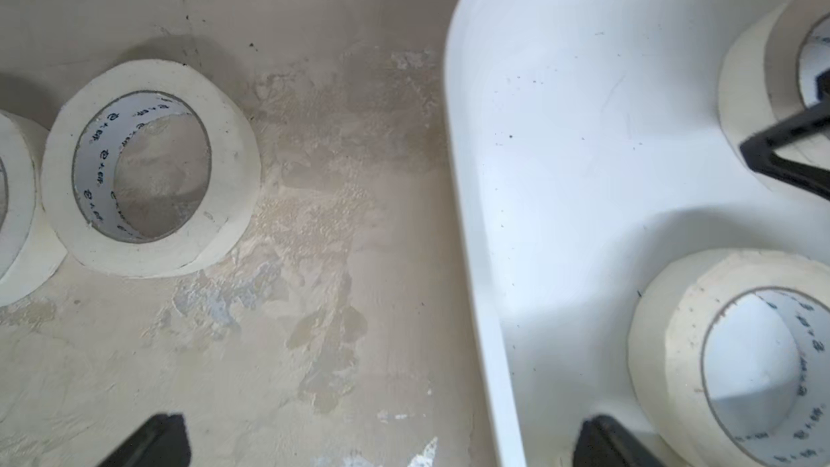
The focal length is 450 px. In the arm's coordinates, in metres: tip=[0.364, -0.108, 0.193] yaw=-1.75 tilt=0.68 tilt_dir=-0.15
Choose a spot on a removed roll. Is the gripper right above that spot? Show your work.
Removed roll: pixel (807, 35)
Going straight down, the gripper lands at: (398, 341)
Error right in the image: about 0.222 m
Error up in the image: about 0.152 m
Image right, in the arm's axes = (cos(yaw), sin(yaw)) = (cos(-1.75), sin(-1.75)) = (-0.178, -0.984)
Image up, in the arm's axes = (-sin(yaw), cos(yaw)) = (0.984, -0.178)
Move = error right * image right + error up * image up = 0.222 * (-0.178, -0.984) + 0.152 * (0.984, -0.178) = (0.110, -0.246) m
Goal = tip + move = (0.364, -0.108) + (0.110, -0.246) = (0.474, -0.354) m
Length of the move = sqrt(0.110^2 + (-0.246)^2) = 0.269 m
Lined up (within 0.02 m)? 0.269 >= 0.02, so no
